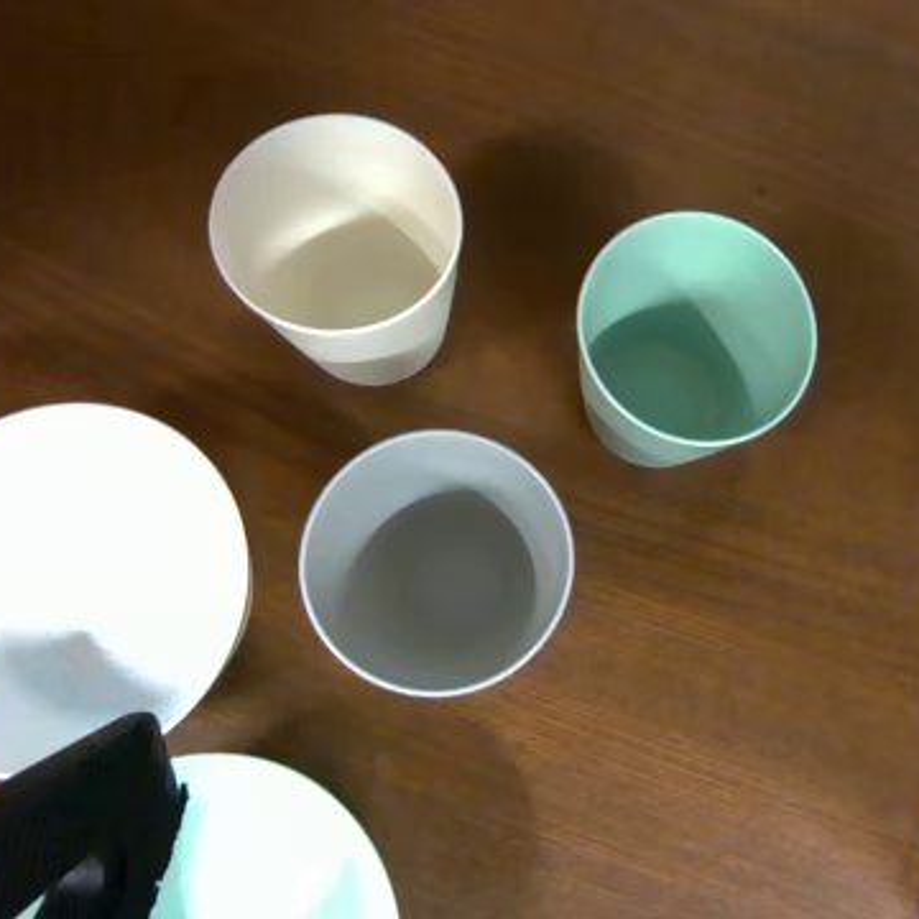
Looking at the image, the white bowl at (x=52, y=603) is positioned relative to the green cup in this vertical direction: down.
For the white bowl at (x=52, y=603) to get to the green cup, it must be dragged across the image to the right.
